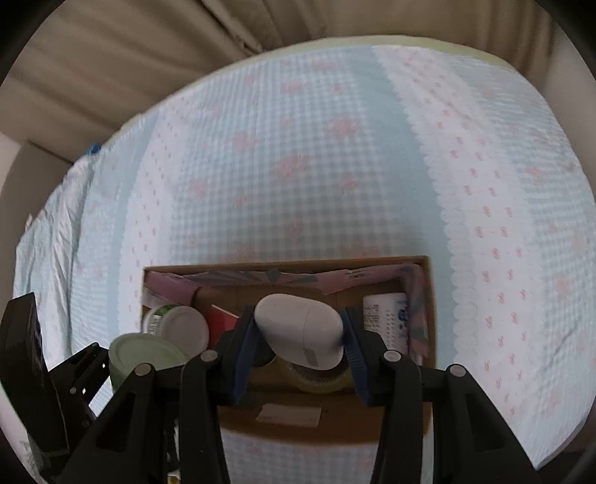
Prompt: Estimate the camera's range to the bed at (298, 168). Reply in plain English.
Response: The bed at (298, 168) has a depth from the camera of 315mm.

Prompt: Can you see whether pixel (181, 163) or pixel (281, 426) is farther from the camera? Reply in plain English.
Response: When pixel (181, 163) and pixel (281, 426) are compared by camera distance, the farther is pixel (181, 163).

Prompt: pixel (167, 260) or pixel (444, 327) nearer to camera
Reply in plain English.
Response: Comparing pixel (167, 260) and pixel (444, 327), the smaller distance from the camera belongs to pixel (444, 327).

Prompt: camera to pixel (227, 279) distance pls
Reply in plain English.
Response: Pixel (227, 279) lies at roughly 248mm from the camera.

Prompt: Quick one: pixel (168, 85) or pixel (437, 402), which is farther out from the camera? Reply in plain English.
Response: Of pixel (437, 402) and pixel (168, 85), the more distant from the viewpoint is pixel (168, 85).

